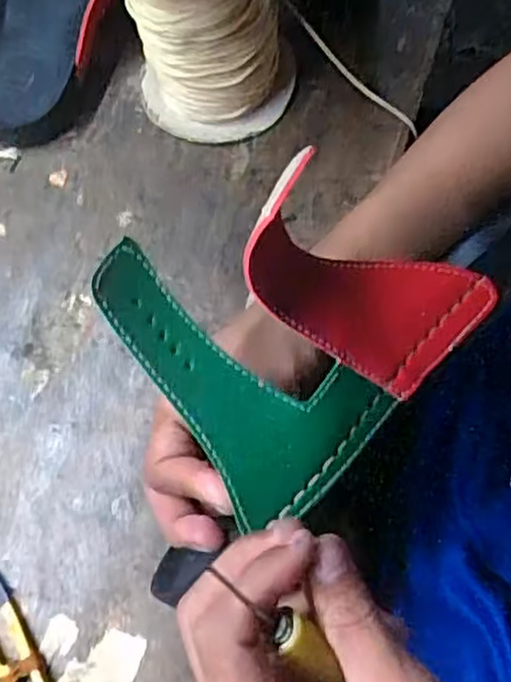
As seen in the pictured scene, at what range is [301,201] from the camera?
432mm

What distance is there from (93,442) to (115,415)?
0.020 meters

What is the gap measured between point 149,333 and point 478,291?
0.156 meters

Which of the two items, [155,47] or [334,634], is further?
[155,47]

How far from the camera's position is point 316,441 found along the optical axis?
297 mm

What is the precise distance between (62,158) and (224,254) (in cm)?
12.8

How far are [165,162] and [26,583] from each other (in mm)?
263

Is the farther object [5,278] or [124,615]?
[5,278]

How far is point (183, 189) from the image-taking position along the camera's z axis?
1.474 feet

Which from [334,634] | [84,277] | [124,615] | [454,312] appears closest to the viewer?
[334,634]

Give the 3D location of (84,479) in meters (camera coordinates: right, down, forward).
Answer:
(-0.096, 0.078, 0.403)

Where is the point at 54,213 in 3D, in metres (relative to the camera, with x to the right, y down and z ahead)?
(-0.129, -0.082, 0.451)

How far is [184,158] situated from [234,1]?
11.4 cm

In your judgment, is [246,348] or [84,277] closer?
[246,348]

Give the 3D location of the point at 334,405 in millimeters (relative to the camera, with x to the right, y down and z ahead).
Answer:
(34, 28, 299)

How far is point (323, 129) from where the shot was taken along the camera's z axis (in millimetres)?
448

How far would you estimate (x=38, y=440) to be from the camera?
16.21 inches

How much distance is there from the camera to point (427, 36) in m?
0.466

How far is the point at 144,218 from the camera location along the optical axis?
44.5cm

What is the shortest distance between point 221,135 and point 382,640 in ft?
1.054

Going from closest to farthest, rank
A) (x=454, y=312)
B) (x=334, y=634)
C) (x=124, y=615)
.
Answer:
(x=334, y=634)
(x=454, y=312)
(x=124, y=615)

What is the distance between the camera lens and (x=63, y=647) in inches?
14.93

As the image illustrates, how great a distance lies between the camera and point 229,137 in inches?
17.64
